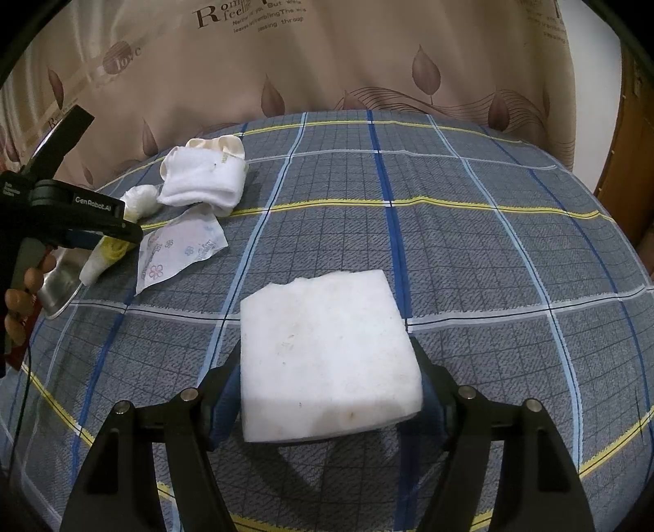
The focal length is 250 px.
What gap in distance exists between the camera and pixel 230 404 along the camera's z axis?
77mm

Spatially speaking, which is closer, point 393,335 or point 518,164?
point 393,335

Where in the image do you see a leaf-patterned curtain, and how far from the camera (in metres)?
(327,61), 0.288 metres

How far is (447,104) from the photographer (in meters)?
0.33

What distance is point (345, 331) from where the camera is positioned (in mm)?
97

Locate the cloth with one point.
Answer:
(100, 256)

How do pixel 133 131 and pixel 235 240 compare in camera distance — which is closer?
pixel 235 240

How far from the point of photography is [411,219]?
0.586ft

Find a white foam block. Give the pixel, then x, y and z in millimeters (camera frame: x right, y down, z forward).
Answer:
(327,356), at (0, 29, 91)

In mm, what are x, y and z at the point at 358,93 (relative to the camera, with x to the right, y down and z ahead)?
(53, -303, 334)

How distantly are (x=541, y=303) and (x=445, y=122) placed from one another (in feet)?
1.14

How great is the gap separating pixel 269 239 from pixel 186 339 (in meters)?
0.09

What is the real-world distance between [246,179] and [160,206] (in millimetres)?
115

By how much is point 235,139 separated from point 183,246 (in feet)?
0.43

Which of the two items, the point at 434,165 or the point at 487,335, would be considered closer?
the point at 487,335

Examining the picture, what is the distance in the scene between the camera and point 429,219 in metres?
0.18

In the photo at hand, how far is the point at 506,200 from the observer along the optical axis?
0.619 feet

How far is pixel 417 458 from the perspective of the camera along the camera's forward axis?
0.08m

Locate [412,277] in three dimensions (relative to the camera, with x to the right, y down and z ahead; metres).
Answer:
(0.051, 0.000, 0.144)

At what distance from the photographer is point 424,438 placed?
0.288 feet
